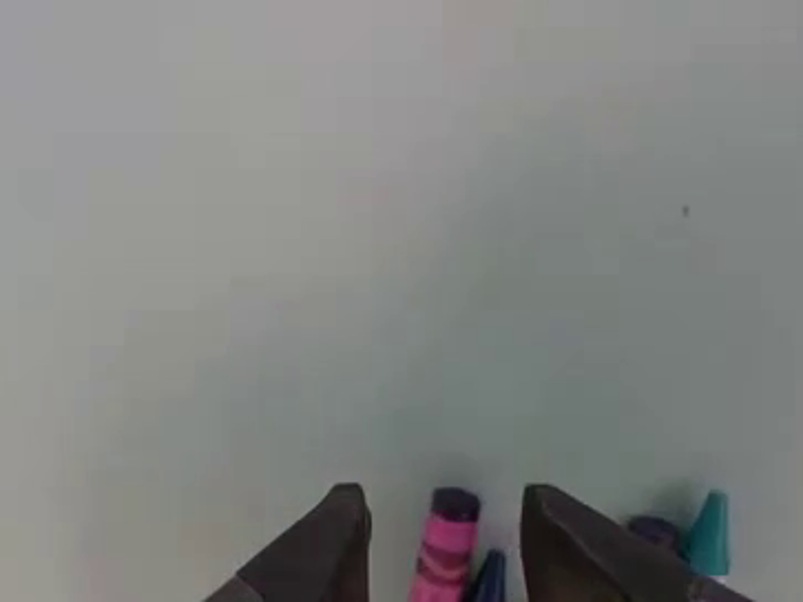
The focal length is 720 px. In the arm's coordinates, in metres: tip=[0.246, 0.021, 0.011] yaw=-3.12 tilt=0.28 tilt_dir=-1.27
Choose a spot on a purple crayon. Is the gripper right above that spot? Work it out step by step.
Purple crayon: pixel (447, 541)
Where the gripper would land: (444, 522)
Offset right in the picture ~ 0.000 m
Offset up in the picture ~ -0.003 m
Picture right, in the arm's axes = (cos(yaw), sin(yaw)) = (cos(-3.12), sin(-3.12)) = (-1.000, -0.022)
Picture up, in the arm's axes = (-sin(yaw), cos(yaw)) = (0.022, -1.000)
Move = offset right * picture right + offset up * picture up = 0.000 * (-1.000, -0.022) + (-0.003) * (0.022, -1.000) = (0.000, 0.003) m
Target = tip + move = (0.246, 0.021) + (0.000, 0.003) = (0.246, 0.024) m
Distance to move = sqrt(0.000**2 + 0.003**2) = 0.003 m
Lined up (within 0.02 m)? 0.003 < 0.02, so yes
